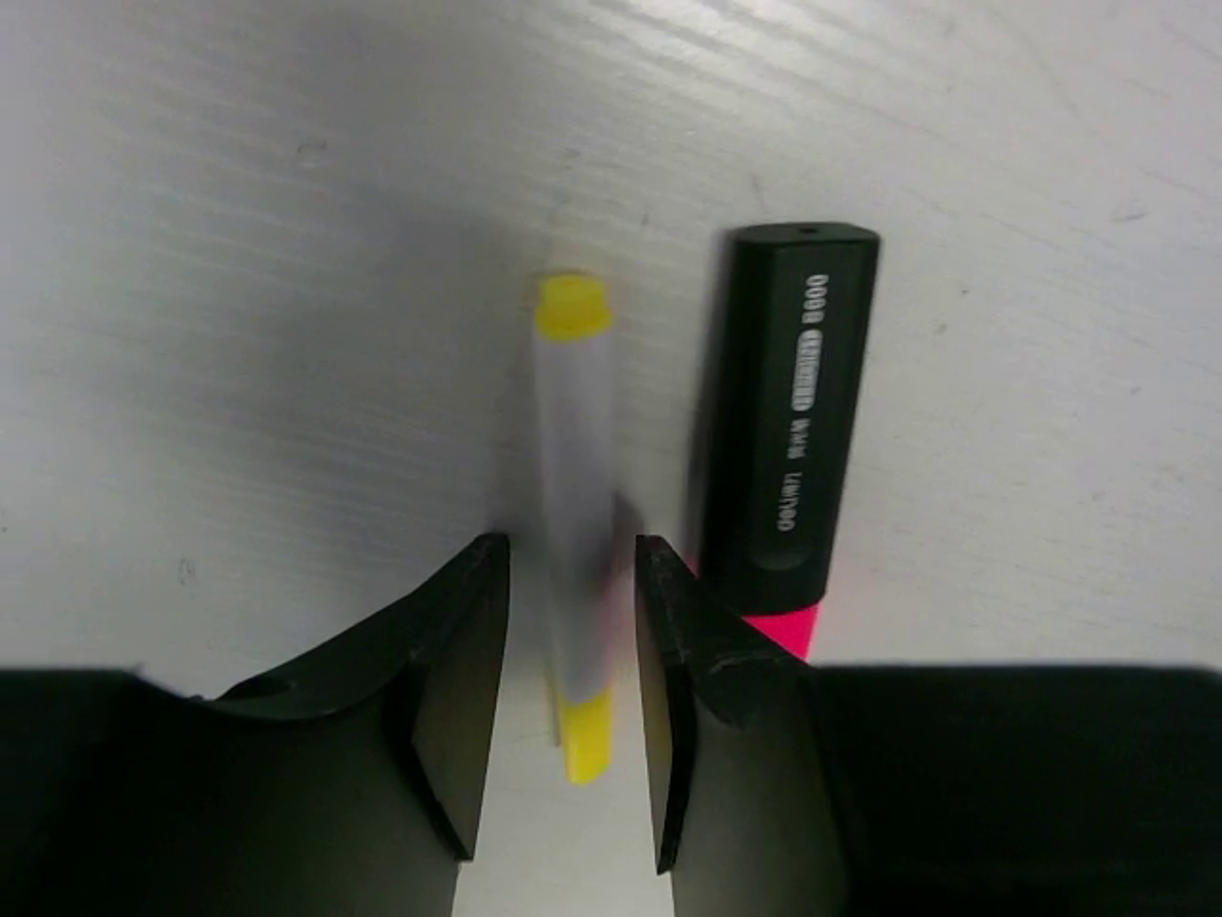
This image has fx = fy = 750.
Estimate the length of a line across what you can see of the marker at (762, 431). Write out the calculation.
Actual span ≈ 2.4 cm
Endpoints: (712, 423), (847, 445)
Span in pixels = √((847 − 712)² + (445 − 423)²) = 137 px
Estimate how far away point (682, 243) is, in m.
0.121
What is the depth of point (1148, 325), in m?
0.144
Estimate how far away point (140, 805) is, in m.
0.037
